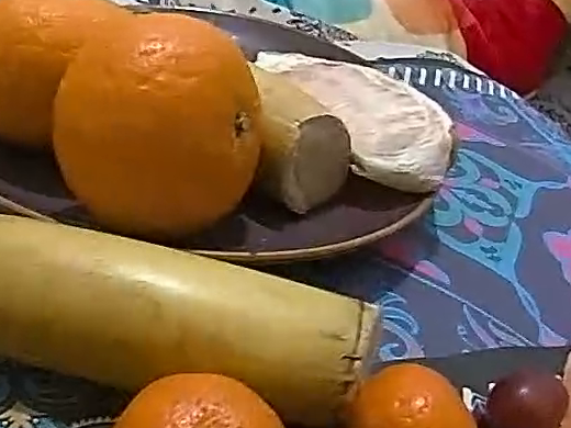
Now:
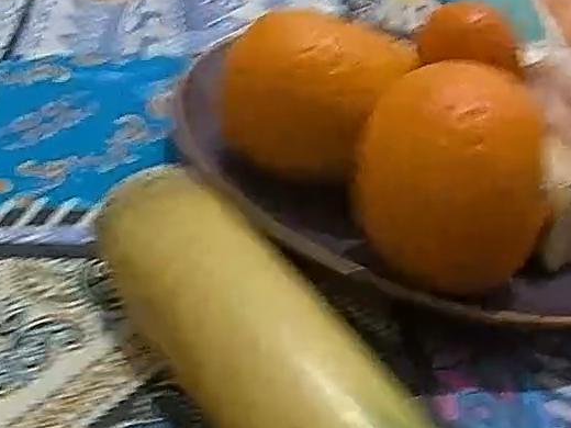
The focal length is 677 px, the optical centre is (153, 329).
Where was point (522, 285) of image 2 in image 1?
[257, 227]
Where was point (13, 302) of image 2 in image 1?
out of view
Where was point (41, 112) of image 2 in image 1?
out of view
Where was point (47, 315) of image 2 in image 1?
out of view
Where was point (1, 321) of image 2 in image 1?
out of view
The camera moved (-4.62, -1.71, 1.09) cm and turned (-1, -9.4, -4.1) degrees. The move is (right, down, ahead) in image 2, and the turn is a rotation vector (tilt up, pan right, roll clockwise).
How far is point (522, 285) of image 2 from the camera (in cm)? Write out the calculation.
Match in image 1: (257, 227)
Lens distortion: too large to triangulate
Depth ≈ 18.8 cm
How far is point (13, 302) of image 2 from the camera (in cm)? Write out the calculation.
Match in image 1: out of view, so can't triangulate
Depth ≈ 18.8 cm
